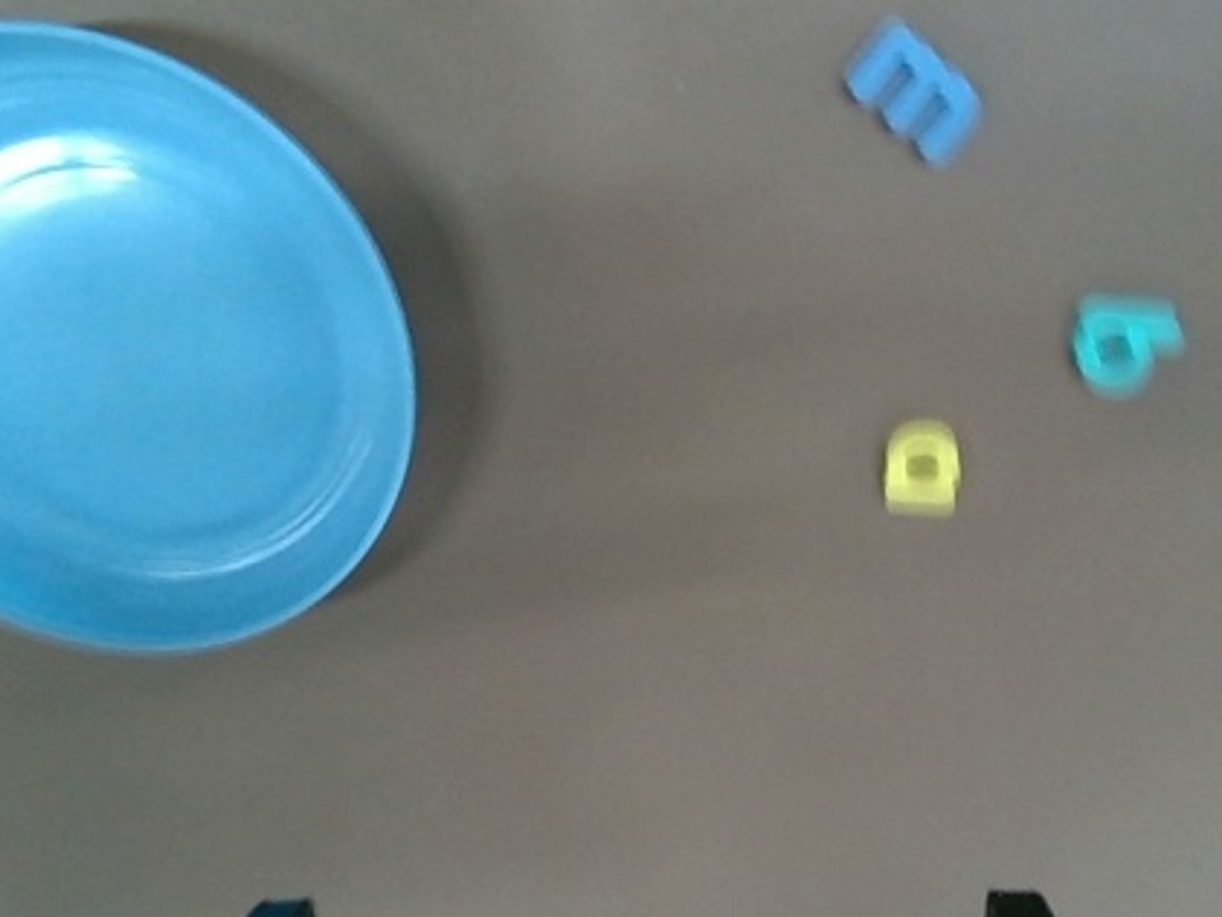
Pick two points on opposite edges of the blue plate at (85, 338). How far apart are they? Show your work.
Real size ≈ 19.7 cm
Edges: (104, 36), (104, 648)
Size in pixels = 648 - 36 = 612 px
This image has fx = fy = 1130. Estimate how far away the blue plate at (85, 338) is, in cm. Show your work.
Distance = focal length * real size / size in pixels = 1130 * 19.7 / 612 = 36.4 cm
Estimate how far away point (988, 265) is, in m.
0.36
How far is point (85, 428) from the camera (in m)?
0.37
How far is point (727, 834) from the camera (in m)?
0.45
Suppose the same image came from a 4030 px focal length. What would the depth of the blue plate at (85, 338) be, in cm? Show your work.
Distance = focal length * real size / size in pixels = 4030 * 19.7 / 612 = 129.7 cm
